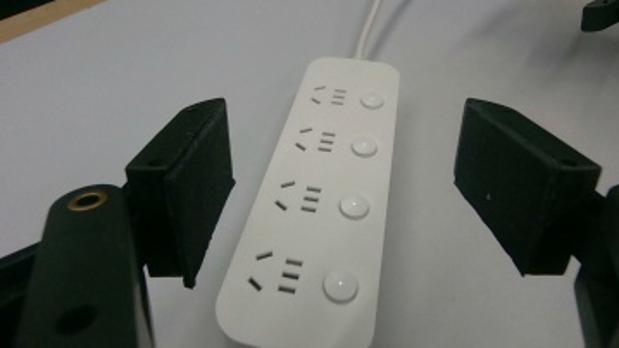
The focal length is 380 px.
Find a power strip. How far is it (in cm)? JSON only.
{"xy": [297, 298], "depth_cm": 15.9}
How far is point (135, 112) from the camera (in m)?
0.292
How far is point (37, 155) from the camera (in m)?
0.261
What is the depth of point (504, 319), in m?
0.181
